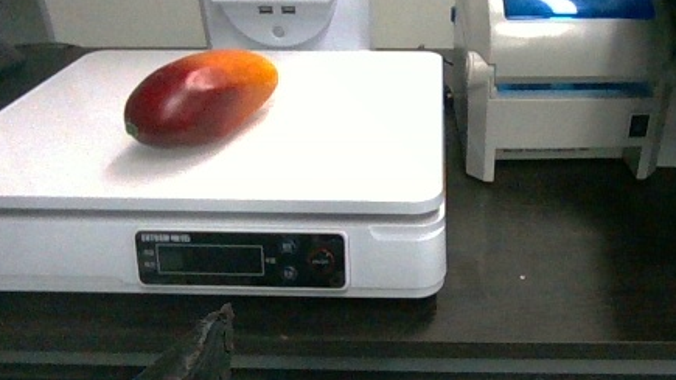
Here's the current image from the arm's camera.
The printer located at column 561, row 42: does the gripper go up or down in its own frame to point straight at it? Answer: You'd move down.
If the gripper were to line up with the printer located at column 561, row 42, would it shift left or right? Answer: Right for the printer located at column 561, row 42.
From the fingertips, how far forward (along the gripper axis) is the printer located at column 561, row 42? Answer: 0.428 m ahead.
